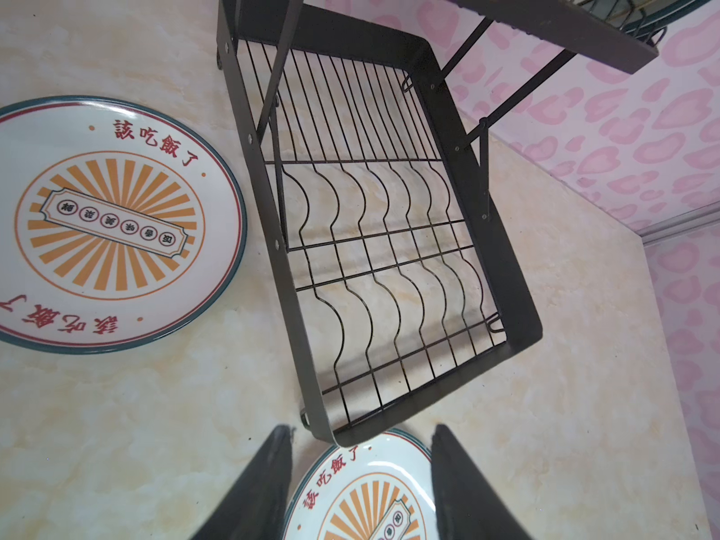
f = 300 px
I need to know if the spot at pixel (418,106) is closer than 40 inches to the camera. Yes or no?

yes

From the camera's point of view, is the spot at pixel (600,492) more than 40 inches away? Yes or no?

no

Estimate the camera's range to the spot at pixel (710,475). No need to be exact.

around 22 inches

How much farther than the spot at pixel (184,48) is the spot at pixel (614,197) from the camera? No need to be exact.

around 14 inches

